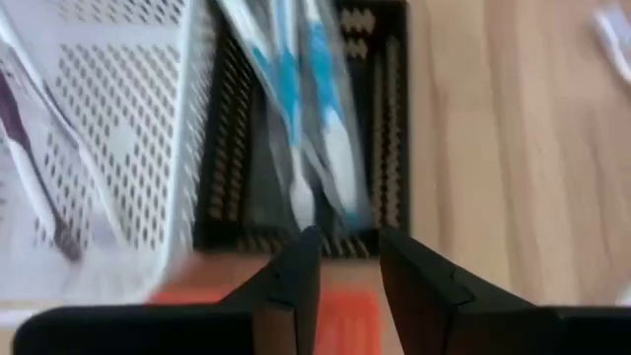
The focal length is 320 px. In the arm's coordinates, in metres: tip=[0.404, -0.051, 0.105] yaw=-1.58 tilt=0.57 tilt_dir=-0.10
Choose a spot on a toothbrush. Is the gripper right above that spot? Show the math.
Toothbrush: pixel (338, 148)
Going straight down, the gripper lands at: (325, 244)
Offset right in the image ≈ 0.005 m
Offset up in the image ≈ 0.052 m
Image right, in the arm's axes = (cos(yaw), sin(yaw)) = (cos(-1.58), sin(-1.58)) = (-0.009, -1.000)
Image up, in the arm's axes = (-sin(yaw), cos(yaw)) = (1.000, -0.009)
Move = offset right × image right + offset up × image up = 0.005 × (-0.009, -1.000) + 0.052 × (1.000, -0.009) = (0.052, -0.005) m
Target = tip + move = (0.404, -0.051) + (0.052, -0.005) = (0.456, -0.056) m
Distance to move = √(0.052² + (-0.005)²) = 0.052 m
Lined up (within 0.02 m)? 0.052 ≥ 0.02, so no
